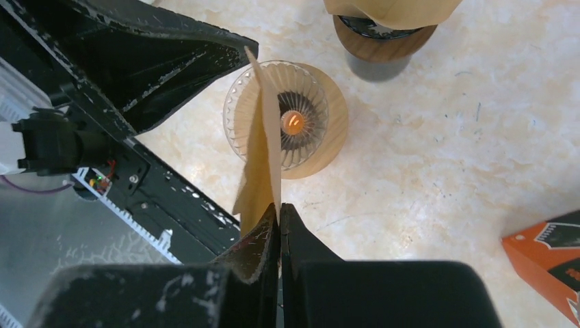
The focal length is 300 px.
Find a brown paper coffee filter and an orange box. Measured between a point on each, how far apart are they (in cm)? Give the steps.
Brown paper coffee filter: at (397, 14), depth ≈ 20.6 cm
Orange box: at (542, 249), depth ≈ 32.8 cm
Offset across the image ≈ 28.9 cm
Depth offset = 32.8 - 20.6 = 12.2 cm
Distance = √(offset across the image² + depth offset²) = √(28.9² + 12.2²) = 31.4 cm
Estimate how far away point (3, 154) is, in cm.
36.0
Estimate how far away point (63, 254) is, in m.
0.567
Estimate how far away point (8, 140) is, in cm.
36.5
